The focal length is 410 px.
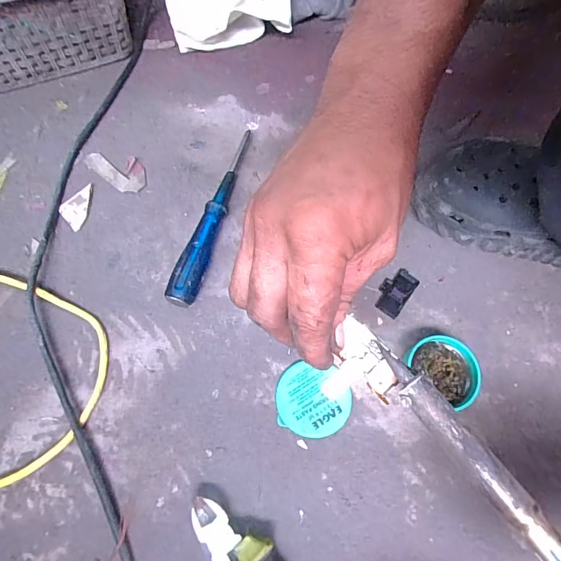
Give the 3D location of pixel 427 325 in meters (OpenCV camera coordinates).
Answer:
(0.136, 0.042, 0.381)

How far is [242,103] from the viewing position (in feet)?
1.501

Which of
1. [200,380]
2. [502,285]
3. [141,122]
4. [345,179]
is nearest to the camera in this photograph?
[345,179]

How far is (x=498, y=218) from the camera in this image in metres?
0.369

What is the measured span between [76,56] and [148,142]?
0.418ft

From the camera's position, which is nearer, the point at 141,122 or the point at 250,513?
the point at 250,513

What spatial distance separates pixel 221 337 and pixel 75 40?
1.139 ft

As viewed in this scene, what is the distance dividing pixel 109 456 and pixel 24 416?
0.266 feet

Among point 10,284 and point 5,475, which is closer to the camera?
point 5,475

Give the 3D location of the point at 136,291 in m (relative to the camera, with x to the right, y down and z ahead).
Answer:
(-0.133, 0.010, 0.382)

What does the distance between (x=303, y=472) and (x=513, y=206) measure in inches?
11.48

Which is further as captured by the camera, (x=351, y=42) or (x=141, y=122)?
(x=141, y=122)

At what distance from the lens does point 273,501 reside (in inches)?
12.92

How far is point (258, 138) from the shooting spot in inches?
17.46

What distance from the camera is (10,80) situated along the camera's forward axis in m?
0.443

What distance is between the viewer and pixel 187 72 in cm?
47.6

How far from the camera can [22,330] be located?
36.6 cm

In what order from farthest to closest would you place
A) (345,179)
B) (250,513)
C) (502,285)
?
(502,285) > (250,513) > (345,179)

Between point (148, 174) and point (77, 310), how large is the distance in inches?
6.05

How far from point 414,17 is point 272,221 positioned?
0.354 ft

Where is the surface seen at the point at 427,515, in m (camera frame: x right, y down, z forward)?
(0.117, 0.187, 0.328)

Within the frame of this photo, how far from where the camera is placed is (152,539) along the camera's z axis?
314 millimetres

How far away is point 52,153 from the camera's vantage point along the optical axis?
16.91 inches
